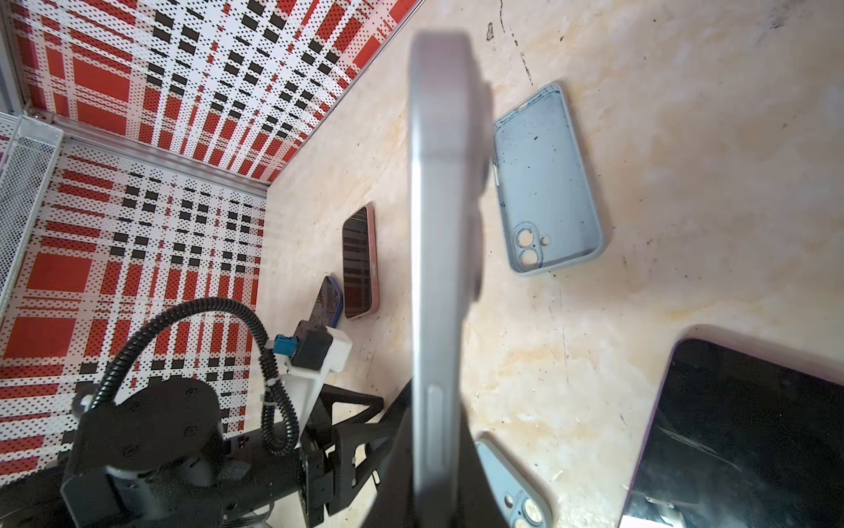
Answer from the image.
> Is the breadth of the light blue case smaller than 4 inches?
yes
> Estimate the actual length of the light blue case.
6.0 inches
